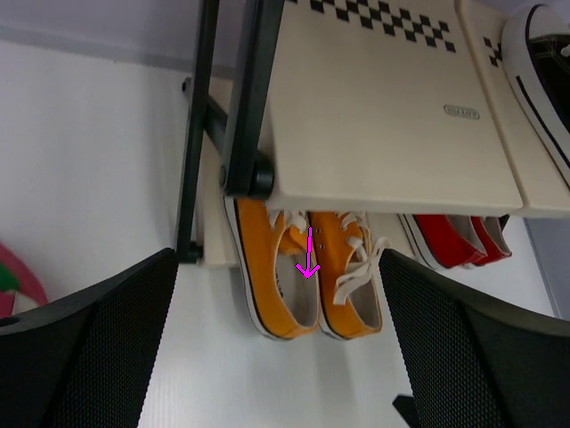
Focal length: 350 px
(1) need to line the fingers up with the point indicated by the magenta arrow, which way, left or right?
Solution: Right
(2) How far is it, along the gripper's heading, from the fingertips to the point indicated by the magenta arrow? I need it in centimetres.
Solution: 10.0 cm
